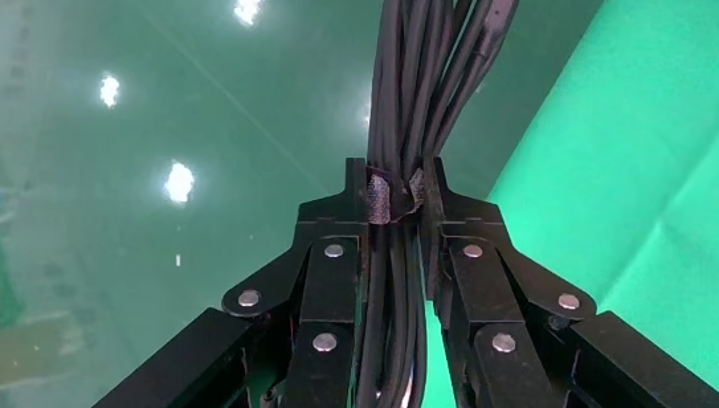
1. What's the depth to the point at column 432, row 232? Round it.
14 cm
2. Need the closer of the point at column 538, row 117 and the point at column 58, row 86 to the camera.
the point at column 538, row 117
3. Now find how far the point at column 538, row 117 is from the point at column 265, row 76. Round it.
31 cm
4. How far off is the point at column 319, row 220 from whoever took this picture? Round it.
14 cm
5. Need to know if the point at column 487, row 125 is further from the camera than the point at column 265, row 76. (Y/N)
N
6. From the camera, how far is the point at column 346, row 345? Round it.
10 cm
